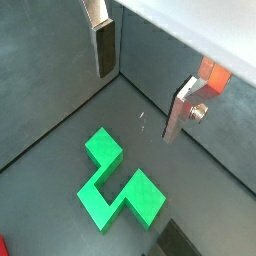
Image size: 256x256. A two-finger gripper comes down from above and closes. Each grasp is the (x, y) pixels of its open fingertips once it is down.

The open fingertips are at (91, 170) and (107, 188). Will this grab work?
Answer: Yes

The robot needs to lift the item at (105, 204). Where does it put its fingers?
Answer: [[85, 223], [107, 195]]

